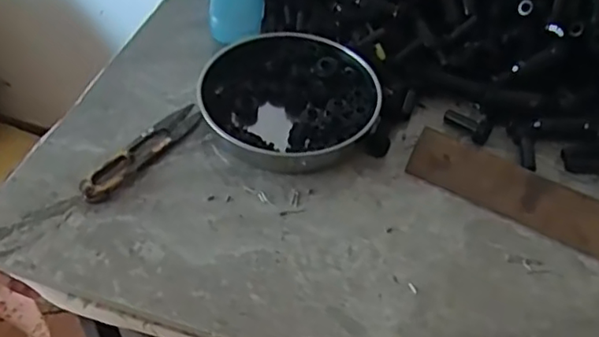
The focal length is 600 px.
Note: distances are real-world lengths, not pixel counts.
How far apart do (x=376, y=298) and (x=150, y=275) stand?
14.5 centimetres

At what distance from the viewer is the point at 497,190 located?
0.44 meters

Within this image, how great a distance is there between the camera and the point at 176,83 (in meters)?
0.53

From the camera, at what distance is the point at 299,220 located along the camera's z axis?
1.397 ft

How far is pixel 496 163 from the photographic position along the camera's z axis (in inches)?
17.28

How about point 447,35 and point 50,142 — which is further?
point 447,35

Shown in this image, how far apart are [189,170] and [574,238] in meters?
0.28

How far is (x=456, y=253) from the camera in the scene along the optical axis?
1.354 feet

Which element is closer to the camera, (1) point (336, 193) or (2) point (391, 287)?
(2) point (391, 287)

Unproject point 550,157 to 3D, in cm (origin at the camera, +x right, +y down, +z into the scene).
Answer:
(20.2, -0.9, 48.6)

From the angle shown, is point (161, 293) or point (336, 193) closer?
point (161, 293)

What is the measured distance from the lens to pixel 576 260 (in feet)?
1.37

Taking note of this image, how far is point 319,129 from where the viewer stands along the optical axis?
0.47m

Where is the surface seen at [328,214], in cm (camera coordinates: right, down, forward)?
(2.0, 3.3, 43.0)

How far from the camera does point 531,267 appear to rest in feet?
1.35

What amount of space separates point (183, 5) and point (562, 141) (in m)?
0.38

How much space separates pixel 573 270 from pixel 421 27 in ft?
0.86

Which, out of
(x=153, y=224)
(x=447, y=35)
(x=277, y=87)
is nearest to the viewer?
(x=153, y=224)

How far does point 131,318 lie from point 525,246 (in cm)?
27.0

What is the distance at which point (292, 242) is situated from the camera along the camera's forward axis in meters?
0.41

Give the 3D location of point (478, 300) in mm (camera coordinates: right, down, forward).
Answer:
(115, 85, 387)

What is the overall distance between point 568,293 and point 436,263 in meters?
0.09

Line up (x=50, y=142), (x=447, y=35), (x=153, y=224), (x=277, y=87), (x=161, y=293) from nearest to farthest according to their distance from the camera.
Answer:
(x=161, y=293) → (x=153, y=224) → (x=50, y=142) → (x=277, y=87) → (x=447, y=35)
